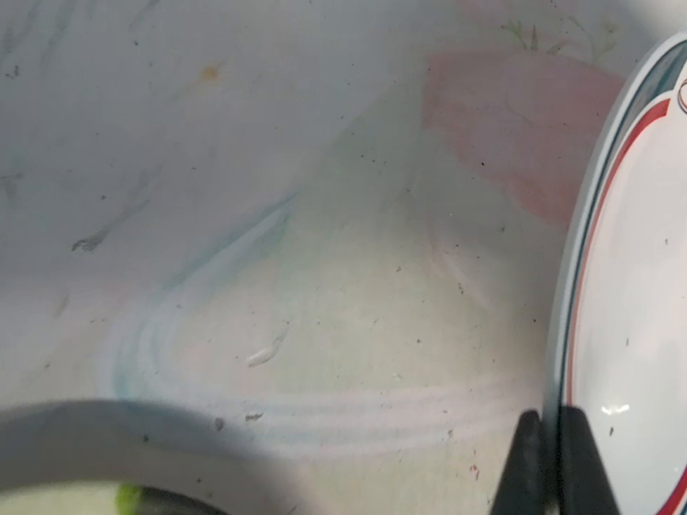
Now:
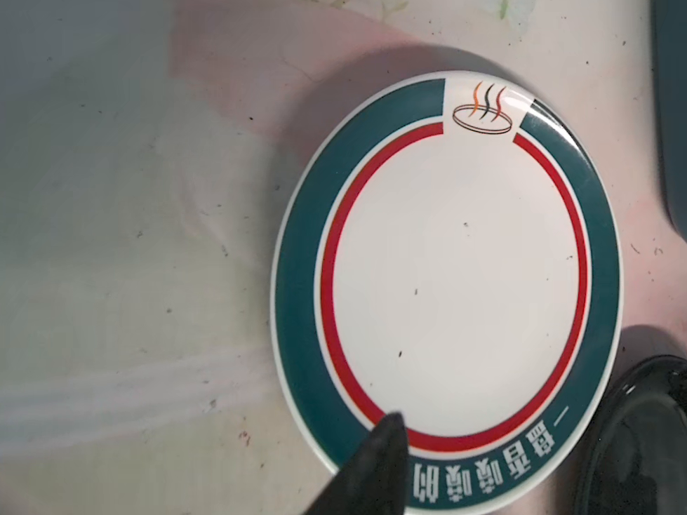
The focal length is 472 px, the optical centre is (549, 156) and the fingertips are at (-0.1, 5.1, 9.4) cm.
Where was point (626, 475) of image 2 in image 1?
out of view
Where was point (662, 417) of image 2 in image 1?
out of view
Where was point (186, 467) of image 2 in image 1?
[429, 491]
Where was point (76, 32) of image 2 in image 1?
[358, 94]
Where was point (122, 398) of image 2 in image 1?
[384, 417]
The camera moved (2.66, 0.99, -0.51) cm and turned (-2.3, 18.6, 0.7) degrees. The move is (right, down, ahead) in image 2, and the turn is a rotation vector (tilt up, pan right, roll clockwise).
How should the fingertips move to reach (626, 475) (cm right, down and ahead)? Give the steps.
In image 1: out of view, so can't triangulate
Depth by eye ≈ 27.0 cm
Right of the camera ≈ 4.5 cm
Down from the camera ≈ 17.0 cm
From the fingertips = (right, down, depth) - fingertips = (4.5, 17.0, 27.0) - (-0.1, 5.1, 9.4) = (4.6, 11.9, 17.6) cm
Between the fingers? no
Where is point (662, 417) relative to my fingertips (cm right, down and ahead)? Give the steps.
In image 1: out of view, so can't triangulate
Depth by eye ≈ 28.9 cm
Right of the camera ≈ 7.0 cm
Down from the camera ≈ 14.9 cm
From the fingertips = (right, down, depth) - fingertips = (7.0, 14.9, 28.9) - (-0.1, 5.1, 9.4) = (7.1, 9.8, 19.5) cm
Between the fingers? no
